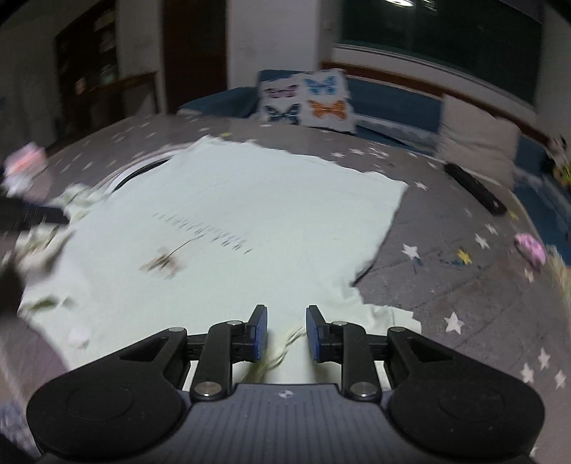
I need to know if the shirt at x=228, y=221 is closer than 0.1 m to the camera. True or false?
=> False
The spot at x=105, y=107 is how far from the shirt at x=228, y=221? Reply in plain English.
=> Measured in 3D, the distance from the shirt at x=228, y=221 to the spot at x=105, y=107 is 262.2 cm.
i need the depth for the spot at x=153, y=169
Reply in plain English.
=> From where the picture was taken, the spot at x=153, y=169 is about 39.9 cm away.
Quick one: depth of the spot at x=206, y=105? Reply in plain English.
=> From the lens, the spot at x=206, y=105 is about 140.1 cm away.
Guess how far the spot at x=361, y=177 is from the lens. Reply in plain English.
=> The estimated depth of the spot at x=361, y=177 from the camera is 37.1 cm.
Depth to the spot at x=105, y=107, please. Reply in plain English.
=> From the viewpoint of this photo, the spot at x=105, y=107 is 183.1 cm away.
